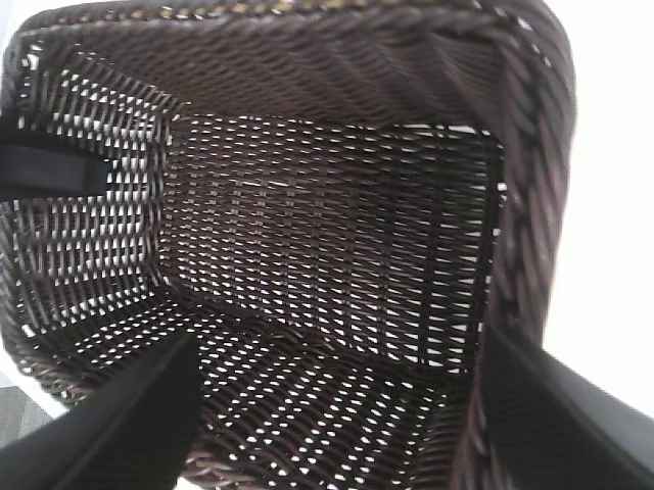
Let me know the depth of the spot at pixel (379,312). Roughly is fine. 294 mm
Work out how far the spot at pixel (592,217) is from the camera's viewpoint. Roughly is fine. 262 mm
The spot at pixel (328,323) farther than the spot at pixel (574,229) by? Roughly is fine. 41 mm
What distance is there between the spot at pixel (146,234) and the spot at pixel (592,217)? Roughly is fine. 283 mm
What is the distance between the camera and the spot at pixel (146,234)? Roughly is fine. 374 mm
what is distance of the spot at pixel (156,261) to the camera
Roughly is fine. 376 mm
